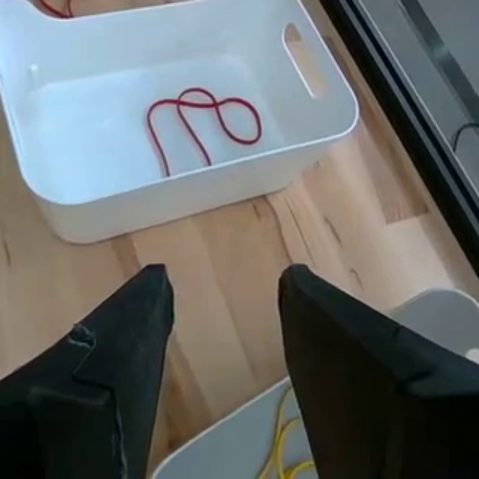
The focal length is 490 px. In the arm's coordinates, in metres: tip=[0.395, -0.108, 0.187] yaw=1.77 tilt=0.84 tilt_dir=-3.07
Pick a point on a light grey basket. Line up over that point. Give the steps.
Light grey basket: pixel (458, 327)
Going straight down, the gripper lands at: (159, 391)
Offset right in the picture ≈ 0.153 m
Offset up in the picture ≈ 0.028 m
Picture right, in the arm's axes = (cos(yaw), sin(yaw)) = (cos(1.77), sin(1.77)) = (-0.198, 0.980)
Picture up, in the arm's axes = (-sin(yaw), cos(yaw)) = (-0.980, -0.198)
Move = offset right · picture right + offset up · picture up = 0.153 · (-0.198, 0.980) + 0.028 · (-0.980, -0.198) = (-0.058, 0.144) m
Target = tip + move = (0.395, -0.108) + (-0.058, 0.144) = (0.337, 0.036) m
Distance to move = √((-0.058)² + 0.144²) = 0.155 m
Already lined up (within 0.02 m)? 0.155 ≥ 0.02, so no
